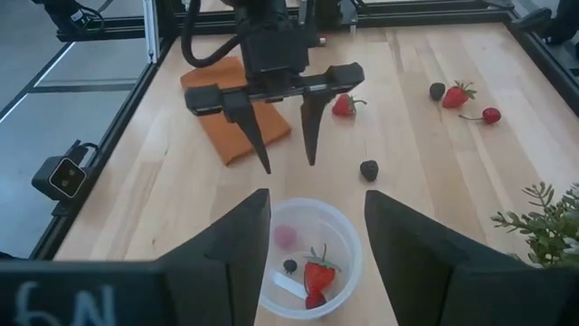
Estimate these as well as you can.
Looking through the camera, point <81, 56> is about 221 cm away.
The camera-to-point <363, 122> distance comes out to 46 cm.
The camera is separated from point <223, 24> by 66 cm.
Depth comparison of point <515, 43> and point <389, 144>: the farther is point <515, 43>.
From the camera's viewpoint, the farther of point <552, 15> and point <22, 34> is point <22, 34>.
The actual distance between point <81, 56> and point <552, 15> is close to 270 cm.
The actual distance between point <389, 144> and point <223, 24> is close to 47 cm.
